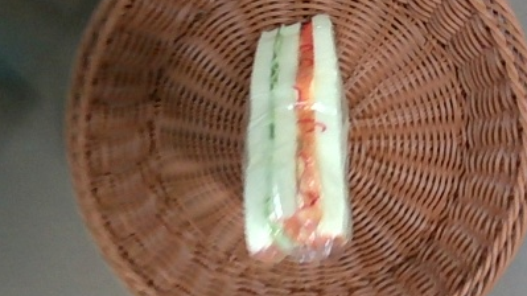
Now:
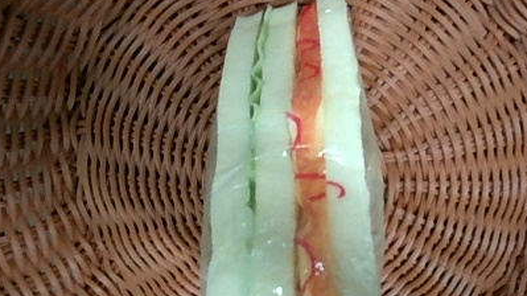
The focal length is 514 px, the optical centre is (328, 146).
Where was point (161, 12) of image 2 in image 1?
[213, 29]
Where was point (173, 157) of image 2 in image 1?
[219, 126]
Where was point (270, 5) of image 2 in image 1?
[283, 24]
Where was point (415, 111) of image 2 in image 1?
[378, 92]
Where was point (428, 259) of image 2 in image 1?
[390, 194]
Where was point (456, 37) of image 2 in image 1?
[405, 44]
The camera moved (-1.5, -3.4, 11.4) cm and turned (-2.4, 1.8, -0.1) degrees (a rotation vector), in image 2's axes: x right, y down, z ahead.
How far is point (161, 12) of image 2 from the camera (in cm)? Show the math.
Match in image 1: (213, 29)
Lens distortion: small
With the camera's turn undone = (213, 29) rotated by (2.4, -1.8, 0.1) degrees = (195, 5)
Shift in x = 195 - 161 = 34 px
Pixels from centre = 195 - 328 = -133 px
Depth = (focal length · move right - pixels from centre · move ahead) / shift = (514 · (-1.5) - (-133) · 11.4) / 34 = (-771 - (-1516.2)) / 34 = 745.2 / 34 = 21.9 cm
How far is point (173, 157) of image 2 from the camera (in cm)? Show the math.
Match in image 1: (219, 126)
Lens distortion: small
With the camera's turn undone = (219, 126) rotated by (2.4, -1.8, 0.1) degrees = (202, 104)
Shift in y = 104 - 157 = -53 px
Pixels from centre = 104 - 146 = -42 px
Depth = (focal length · move down - pixels from centre · move ahead) / shift = (514 · (-3.4) - (-42) · 11.4) / (-53) = (-1747.6 - (-478.8)) / (-53) = -1268.8 / (-53) = 23.9 cm
